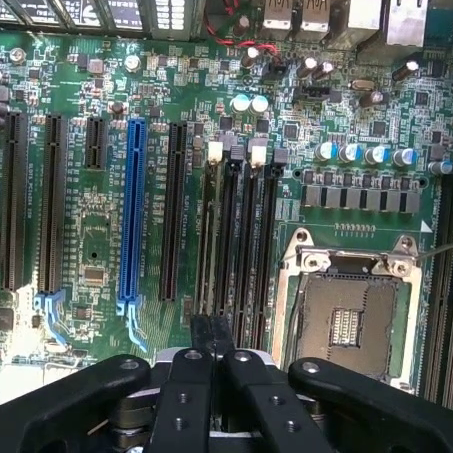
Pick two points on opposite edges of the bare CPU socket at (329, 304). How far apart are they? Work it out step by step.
True span ≈ 7.6 cm
Endpoints: (276, 300), (416, 312)
Apparent span = √((416 − 276)² + (312 − 300)²) = 141 px
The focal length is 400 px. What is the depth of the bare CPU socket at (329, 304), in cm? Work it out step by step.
Distance from the camera = focal length × true span / apparent span = 400 × 7.6 / 141 = 21.6 cm
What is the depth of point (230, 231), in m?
0.201
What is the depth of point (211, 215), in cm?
20.1
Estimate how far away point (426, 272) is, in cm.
20.8
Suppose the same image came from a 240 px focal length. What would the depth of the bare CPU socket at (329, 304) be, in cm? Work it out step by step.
Distance from the camera = focal length × true span / apparent span = 240 × 7.6 / 141 = 12.9 cm
